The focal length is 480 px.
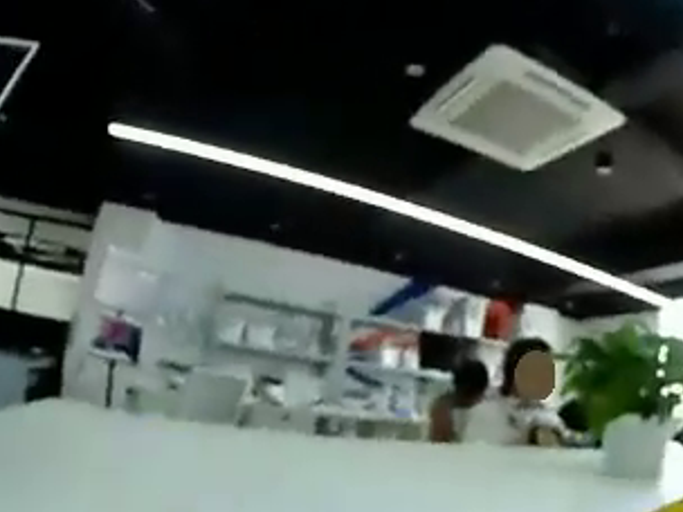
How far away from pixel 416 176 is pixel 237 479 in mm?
3548

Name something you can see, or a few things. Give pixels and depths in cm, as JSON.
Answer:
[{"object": "plant", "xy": [636, 403], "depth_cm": 74.2}]

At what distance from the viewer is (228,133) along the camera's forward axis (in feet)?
11.783

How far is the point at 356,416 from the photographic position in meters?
3.400

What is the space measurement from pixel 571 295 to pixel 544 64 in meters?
4.302

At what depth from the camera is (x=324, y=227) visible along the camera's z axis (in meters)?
5.377

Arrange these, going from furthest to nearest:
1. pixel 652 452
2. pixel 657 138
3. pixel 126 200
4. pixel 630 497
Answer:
pixel 126 200, pixel 657 138, pixel 652 452, pixel 630 497

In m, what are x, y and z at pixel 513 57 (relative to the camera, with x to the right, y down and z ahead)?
(0.767, -1.002, 2.083)

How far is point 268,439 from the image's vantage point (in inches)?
37.09

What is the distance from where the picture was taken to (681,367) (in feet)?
2.350

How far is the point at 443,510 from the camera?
440 millimetres

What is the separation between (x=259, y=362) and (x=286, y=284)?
0.969 metres

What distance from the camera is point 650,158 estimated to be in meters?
2.891

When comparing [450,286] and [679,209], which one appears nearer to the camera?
[679,209]

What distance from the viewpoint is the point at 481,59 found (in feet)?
7.079

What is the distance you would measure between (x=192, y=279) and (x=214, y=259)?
34.9 centimetres

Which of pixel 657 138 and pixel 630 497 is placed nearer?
pixel 630 497

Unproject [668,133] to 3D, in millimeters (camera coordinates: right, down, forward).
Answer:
(2090, -925, 2569)
